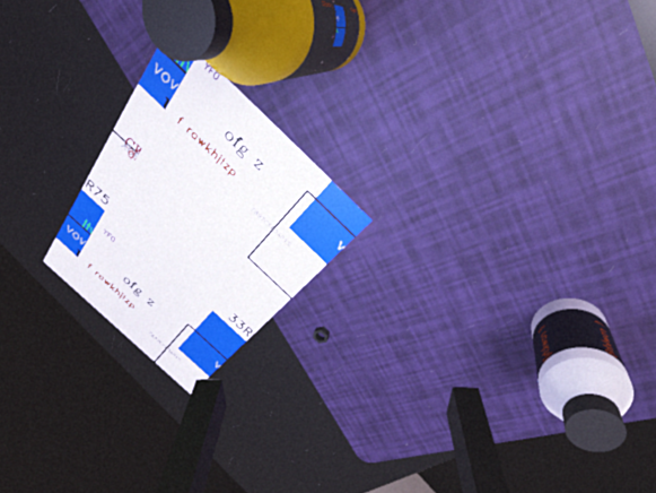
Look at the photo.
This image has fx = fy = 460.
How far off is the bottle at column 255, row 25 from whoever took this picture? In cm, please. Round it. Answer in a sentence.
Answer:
From the viewpoint of this photo, the bottle at column 255, row 25 is 19 cm away.
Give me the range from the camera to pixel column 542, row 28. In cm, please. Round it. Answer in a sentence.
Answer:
Relative to the camera, pixel column 542, row 28 sits at a depth of 27 cm.
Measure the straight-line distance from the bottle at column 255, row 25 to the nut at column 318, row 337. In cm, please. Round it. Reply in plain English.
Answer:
Straight-line distance, the bottle at column 255, row 25 to the nut at column 318, row 337: 29 cm.
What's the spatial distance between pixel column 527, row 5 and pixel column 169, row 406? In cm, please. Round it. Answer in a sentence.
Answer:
The distance of pixel column 527, row 5 from pixel column 169, row 406 is about 51 cm.
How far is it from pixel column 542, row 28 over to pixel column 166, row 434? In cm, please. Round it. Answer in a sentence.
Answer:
Between pixel column 542, row 28 and pixel column 166, row 434, the distance is 199 cm.
